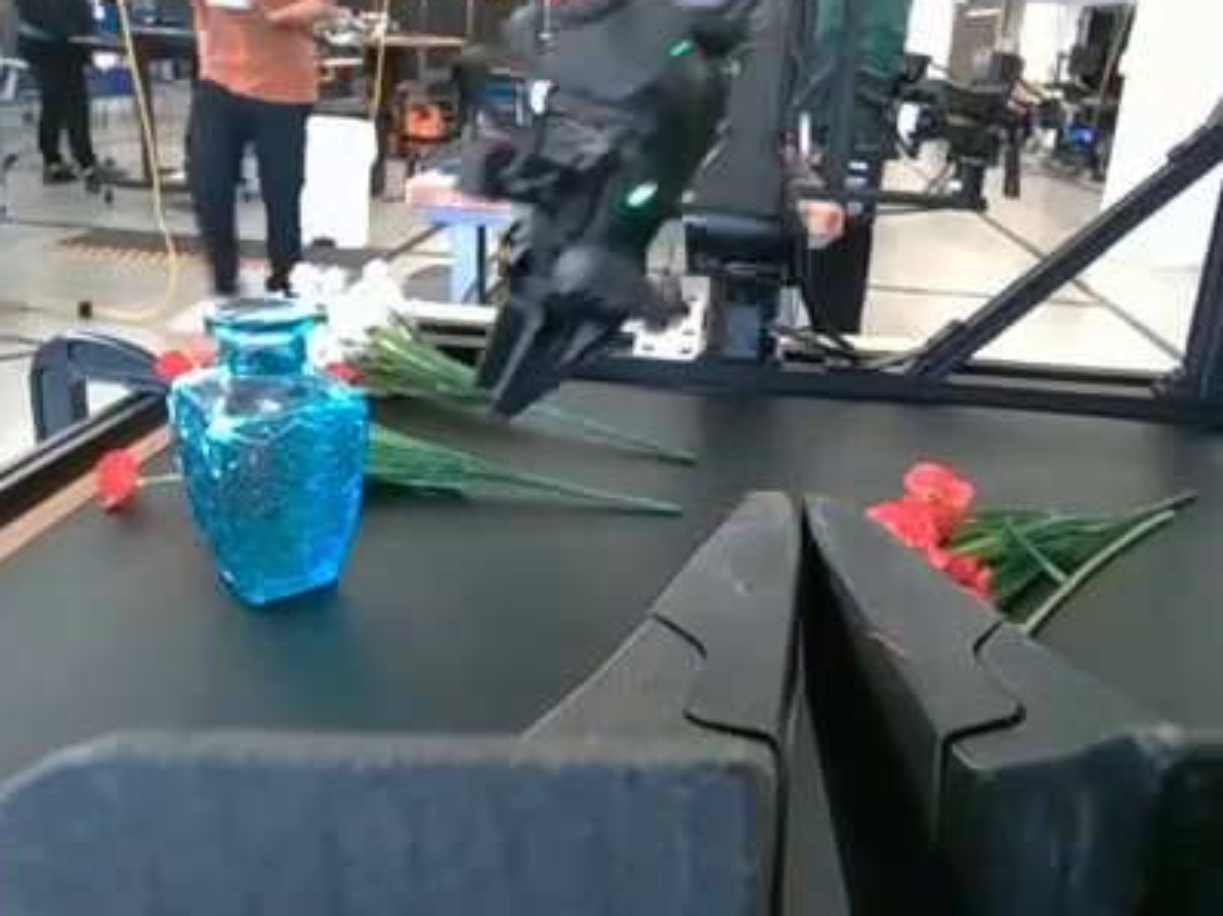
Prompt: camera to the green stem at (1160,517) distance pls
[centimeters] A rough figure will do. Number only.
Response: 59

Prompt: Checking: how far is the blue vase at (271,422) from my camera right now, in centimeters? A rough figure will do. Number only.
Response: 42

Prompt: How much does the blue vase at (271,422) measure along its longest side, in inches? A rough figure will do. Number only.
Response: 5

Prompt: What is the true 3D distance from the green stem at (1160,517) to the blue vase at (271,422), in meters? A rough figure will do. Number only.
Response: 0.49

